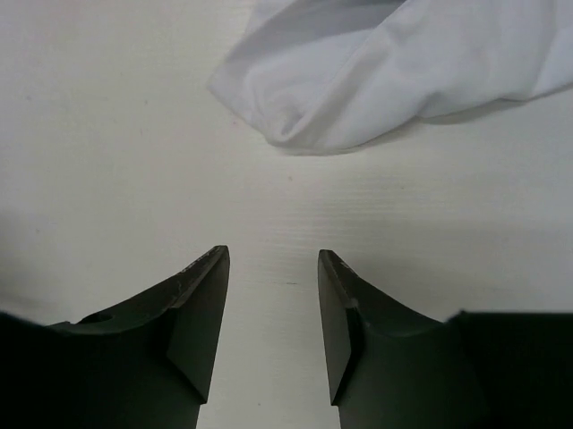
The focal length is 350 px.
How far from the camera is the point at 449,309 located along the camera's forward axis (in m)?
0.24

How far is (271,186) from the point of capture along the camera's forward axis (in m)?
0.26

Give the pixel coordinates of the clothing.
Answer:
(376,72)

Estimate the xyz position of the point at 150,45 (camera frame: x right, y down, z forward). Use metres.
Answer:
(-0.102, -0.131, 0.261)

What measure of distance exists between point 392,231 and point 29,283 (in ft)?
1.16

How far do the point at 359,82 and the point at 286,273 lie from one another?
0.15m

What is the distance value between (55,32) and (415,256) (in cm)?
33.0

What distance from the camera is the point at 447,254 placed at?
23.7 centimetres

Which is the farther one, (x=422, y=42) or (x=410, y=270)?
(x=410, y=270)

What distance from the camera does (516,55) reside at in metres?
0.20

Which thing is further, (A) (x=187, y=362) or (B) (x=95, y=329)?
(A) (x=187, y=362)

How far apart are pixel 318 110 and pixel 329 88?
0.64 inches

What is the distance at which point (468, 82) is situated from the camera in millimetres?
214

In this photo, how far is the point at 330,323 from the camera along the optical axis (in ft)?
0.37

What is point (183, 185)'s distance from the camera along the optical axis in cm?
27.8

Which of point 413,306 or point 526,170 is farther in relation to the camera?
point 413,306

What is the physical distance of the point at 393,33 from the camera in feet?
0.72

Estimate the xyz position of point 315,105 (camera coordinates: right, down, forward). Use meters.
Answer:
(0.020, -0.078, 0.238)
